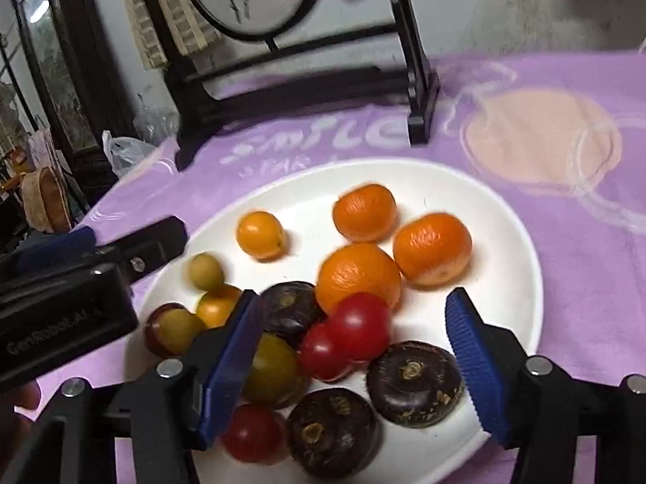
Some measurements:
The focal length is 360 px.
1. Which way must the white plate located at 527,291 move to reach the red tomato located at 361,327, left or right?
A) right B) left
B
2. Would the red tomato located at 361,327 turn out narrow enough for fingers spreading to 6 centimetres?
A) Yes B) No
A
